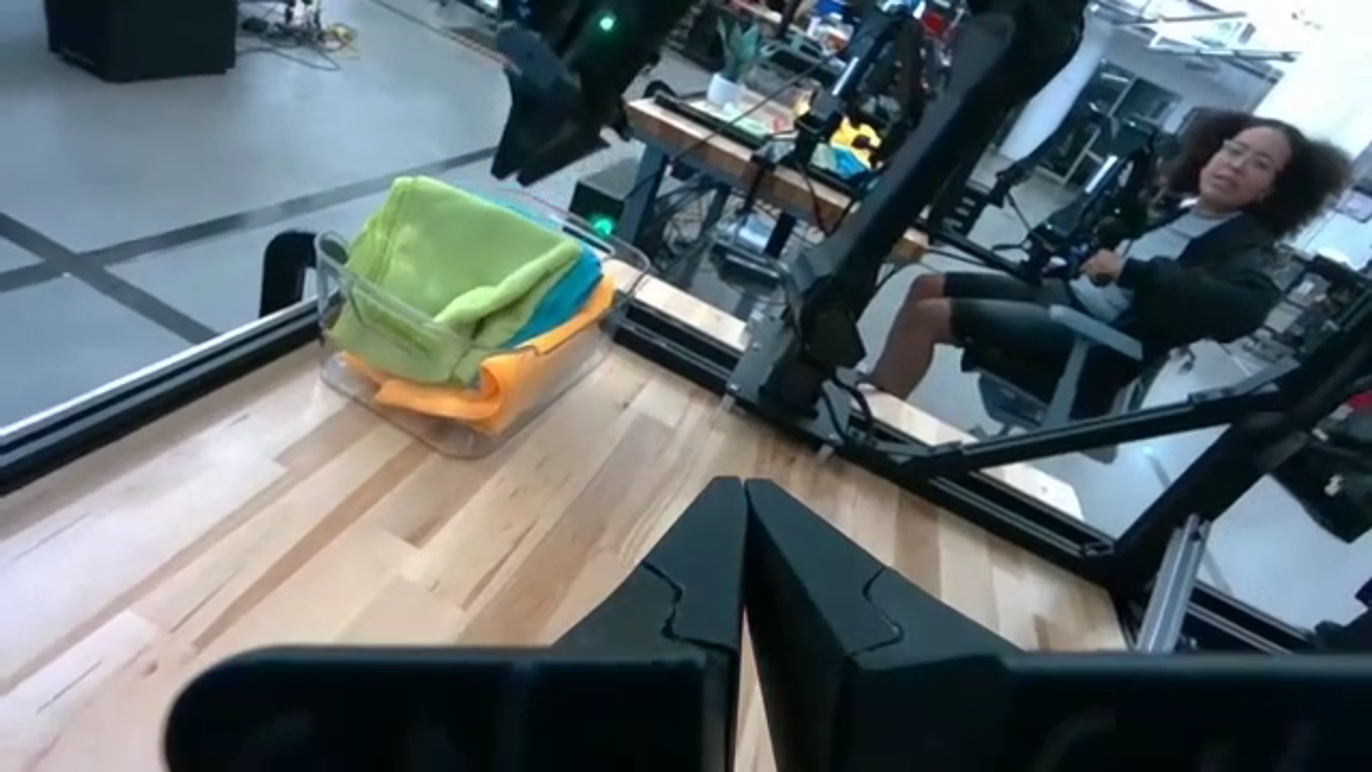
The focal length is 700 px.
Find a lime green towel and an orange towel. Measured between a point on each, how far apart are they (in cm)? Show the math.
Lime green towel: pixel (455, 256), depth ≈ 53.8 cm
Orange towel: pixel (526, 372), depth ≈ 47.5 cm
Offset in the image plane ≈ 11.6 cm
Depth offset = 53.8 − 47.5 = 6.3 cm
Total distance = √(offset in the image plane² + depth offset²) = √(11.6² + 6.3²) = 13.2 cm
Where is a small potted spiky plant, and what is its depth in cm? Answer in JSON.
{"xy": [725, 86], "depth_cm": 200.7}
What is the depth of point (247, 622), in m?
0.35
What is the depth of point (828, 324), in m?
0.64
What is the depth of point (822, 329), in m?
0.64
